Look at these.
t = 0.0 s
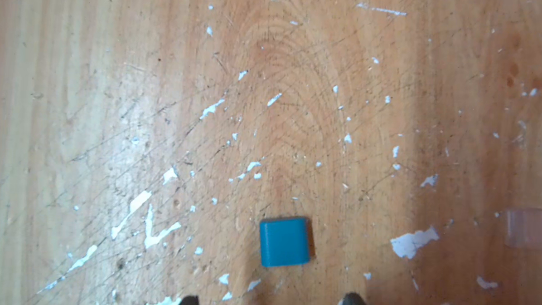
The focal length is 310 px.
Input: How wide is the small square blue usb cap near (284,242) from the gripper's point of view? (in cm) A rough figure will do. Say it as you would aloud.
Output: Two centimetres.
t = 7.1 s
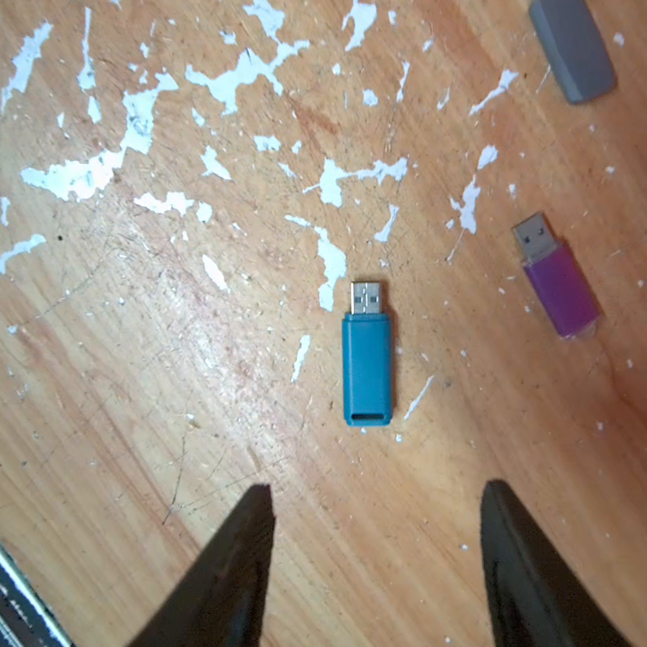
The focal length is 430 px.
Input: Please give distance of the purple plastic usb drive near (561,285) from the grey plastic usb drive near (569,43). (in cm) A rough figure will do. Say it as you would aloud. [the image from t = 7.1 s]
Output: Nine centimetres.
